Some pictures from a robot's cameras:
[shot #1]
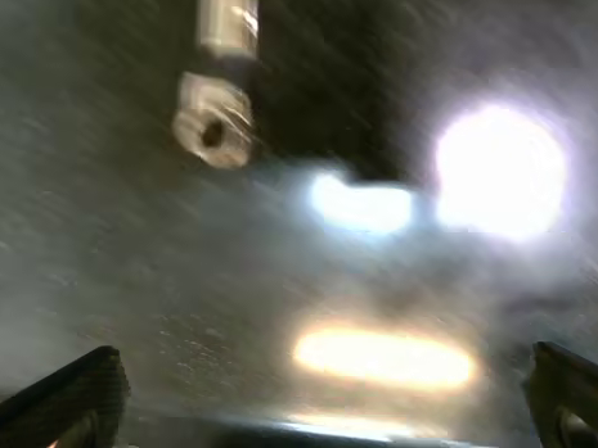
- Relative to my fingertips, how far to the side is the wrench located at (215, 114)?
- 0.04 m left
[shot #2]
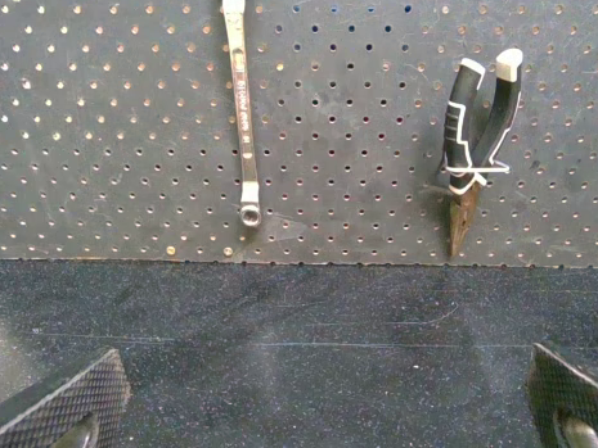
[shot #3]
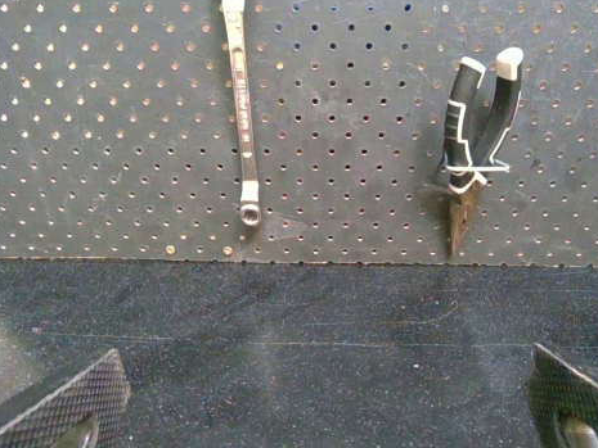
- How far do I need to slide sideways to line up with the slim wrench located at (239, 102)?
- 0.07 m left
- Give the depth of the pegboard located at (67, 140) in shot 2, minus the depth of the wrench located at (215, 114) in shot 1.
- 0.20 m
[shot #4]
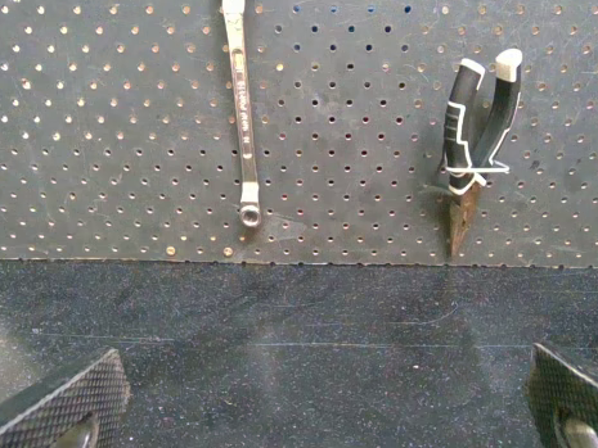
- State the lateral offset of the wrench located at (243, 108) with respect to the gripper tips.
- 0.07 m left
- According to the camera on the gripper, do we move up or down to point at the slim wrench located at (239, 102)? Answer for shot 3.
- Up
